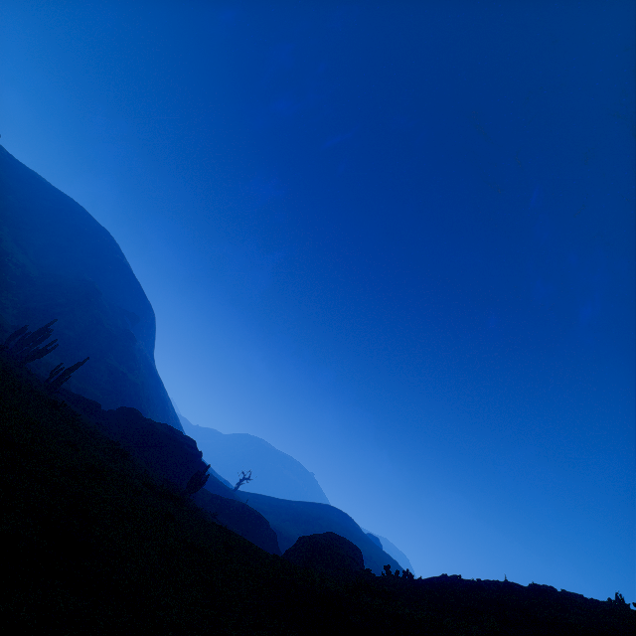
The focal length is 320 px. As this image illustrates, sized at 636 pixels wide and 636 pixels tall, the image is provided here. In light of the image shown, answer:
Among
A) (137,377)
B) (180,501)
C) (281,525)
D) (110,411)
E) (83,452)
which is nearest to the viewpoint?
(83,452)

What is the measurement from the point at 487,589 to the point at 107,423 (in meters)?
40.0

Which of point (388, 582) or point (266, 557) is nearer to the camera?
point (266, 557)

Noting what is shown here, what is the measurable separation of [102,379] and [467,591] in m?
72.9

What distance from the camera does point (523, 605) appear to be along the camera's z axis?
30.9 feet

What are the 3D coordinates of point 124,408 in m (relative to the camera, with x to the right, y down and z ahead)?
(-24.56, 11.55, 40.41)

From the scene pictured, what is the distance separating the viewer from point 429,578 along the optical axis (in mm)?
12000

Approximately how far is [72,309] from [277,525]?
215 ft

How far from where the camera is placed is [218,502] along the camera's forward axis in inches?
1767

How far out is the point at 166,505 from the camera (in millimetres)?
11484

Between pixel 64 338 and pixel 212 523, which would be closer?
pixel 212 523

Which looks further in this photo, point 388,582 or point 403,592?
point 388,582

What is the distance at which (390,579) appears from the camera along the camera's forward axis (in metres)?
13.3

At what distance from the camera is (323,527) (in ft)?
250

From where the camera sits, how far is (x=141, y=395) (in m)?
74.4

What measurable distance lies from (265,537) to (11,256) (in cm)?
7508

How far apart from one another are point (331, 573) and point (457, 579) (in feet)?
17.7

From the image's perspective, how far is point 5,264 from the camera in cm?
6309

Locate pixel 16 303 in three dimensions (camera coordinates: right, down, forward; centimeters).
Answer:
(-5691, -272, 6000)

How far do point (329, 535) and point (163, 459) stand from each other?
67.0 ft

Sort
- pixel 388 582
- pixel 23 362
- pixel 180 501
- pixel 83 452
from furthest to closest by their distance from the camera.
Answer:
pixel 23 362
pixel 180 501
pixel 388 582
pixel 83 452

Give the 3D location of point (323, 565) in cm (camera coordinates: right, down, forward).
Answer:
(34, 1548, 1986)

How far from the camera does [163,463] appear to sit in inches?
1389
